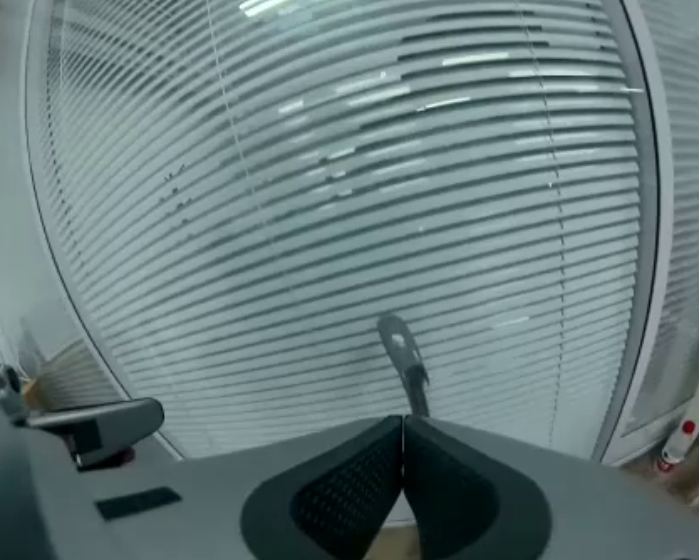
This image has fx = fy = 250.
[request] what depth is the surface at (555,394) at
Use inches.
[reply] 13.7
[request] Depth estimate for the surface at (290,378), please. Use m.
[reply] 0.417
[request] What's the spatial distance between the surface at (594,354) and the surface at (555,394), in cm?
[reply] 10.8
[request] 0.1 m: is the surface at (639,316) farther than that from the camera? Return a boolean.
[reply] true
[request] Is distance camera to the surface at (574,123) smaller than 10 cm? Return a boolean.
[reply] false
